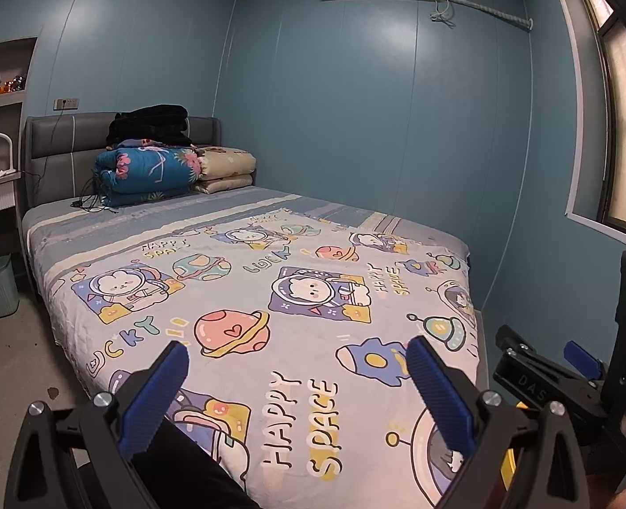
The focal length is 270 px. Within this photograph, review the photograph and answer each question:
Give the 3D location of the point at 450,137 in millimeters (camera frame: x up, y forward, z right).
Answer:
(783, 1529, 918)

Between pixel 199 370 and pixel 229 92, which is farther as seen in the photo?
pixel 229 92

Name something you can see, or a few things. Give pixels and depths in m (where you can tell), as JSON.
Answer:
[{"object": "bed", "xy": [253, 284], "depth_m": 0.716}, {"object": "black blanket", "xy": [148, 126], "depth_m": 1.308}, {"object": "black cable", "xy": [91, 204]}]

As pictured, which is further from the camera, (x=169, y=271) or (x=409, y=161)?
(x=409, y=161)

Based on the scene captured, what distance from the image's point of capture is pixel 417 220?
179.2 cm

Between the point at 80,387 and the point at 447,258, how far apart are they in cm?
136.6

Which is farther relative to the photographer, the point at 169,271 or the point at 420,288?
the point at 420,288

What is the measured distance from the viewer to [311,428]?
32.5 cm

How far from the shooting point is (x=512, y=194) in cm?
142.0

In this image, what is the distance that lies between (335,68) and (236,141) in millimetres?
1129

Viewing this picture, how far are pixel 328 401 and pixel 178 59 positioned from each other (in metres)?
2.67

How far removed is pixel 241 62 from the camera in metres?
2.06

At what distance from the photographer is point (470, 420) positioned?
0.07 m

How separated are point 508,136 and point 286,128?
1689mm

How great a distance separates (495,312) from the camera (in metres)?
1.37

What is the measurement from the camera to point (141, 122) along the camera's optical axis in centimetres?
127.2

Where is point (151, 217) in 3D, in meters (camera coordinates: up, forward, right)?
(0.189, 1.152, -0.781)

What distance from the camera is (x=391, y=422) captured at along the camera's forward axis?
0.35 meters
